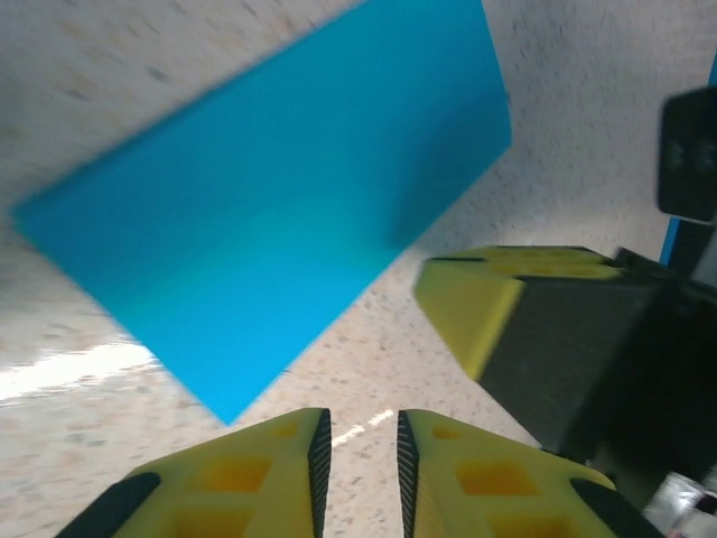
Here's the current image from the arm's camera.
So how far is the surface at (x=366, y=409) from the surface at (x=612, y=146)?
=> Estimated: 278 mm.
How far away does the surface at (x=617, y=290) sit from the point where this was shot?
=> The depth is 123 mm.
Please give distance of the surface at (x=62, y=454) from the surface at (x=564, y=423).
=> About 149 mm, straight-line.
